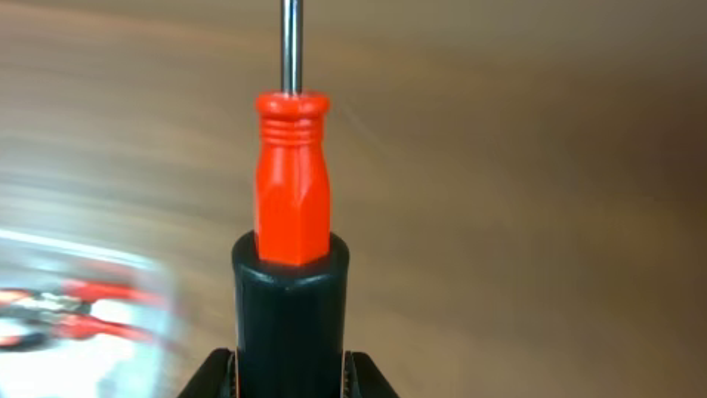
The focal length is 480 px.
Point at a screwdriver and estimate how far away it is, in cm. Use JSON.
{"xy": [289, 256], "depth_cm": 7.6}
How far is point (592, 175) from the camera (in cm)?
44.5
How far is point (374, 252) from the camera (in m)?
0.435
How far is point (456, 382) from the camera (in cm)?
38.9
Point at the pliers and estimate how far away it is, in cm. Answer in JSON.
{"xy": [0, 318], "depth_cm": 44.0}
